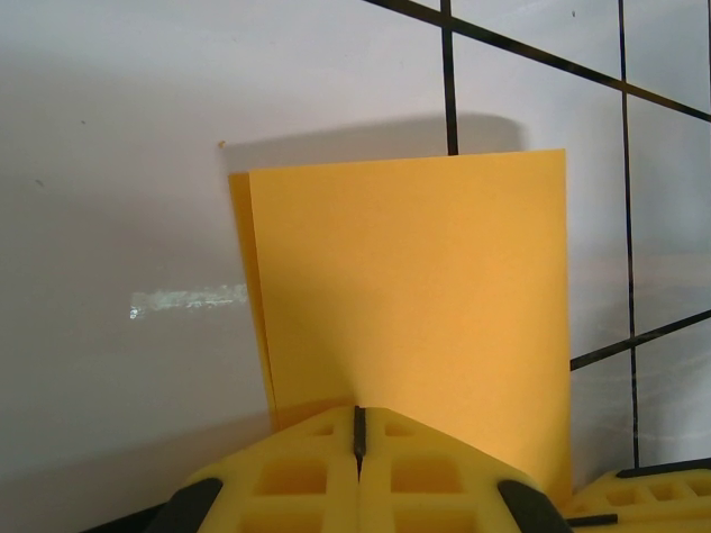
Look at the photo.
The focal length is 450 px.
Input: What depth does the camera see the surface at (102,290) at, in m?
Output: 0.069m
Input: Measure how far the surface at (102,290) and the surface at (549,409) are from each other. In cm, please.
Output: 12.5cm
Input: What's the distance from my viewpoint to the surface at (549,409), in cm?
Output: 13.5cm
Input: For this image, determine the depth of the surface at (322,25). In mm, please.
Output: 93mm
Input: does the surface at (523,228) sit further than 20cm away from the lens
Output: Nope
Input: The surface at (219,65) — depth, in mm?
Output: 80mm
